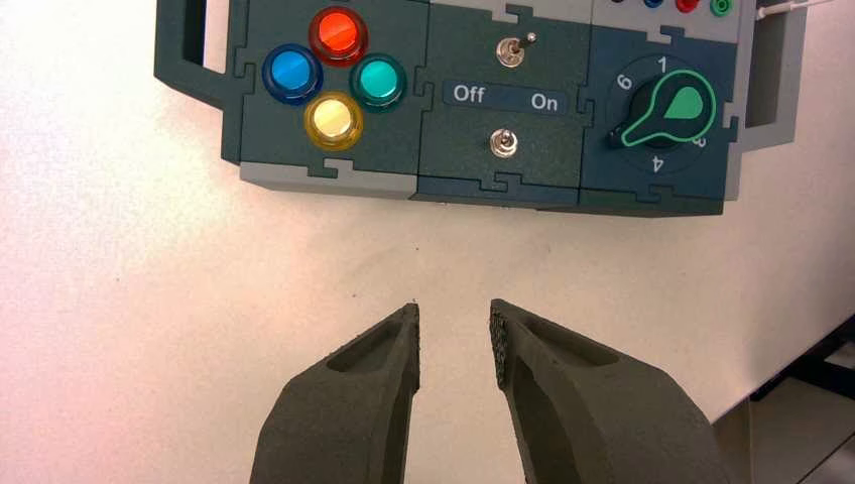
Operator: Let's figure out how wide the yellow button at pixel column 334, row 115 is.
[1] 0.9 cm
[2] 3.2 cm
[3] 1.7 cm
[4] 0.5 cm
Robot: [2]
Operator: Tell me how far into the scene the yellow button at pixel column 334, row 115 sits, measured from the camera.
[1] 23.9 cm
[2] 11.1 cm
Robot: [1]
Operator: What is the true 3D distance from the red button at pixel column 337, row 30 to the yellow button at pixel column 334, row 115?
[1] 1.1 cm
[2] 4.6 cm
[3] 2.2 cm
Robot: [2]
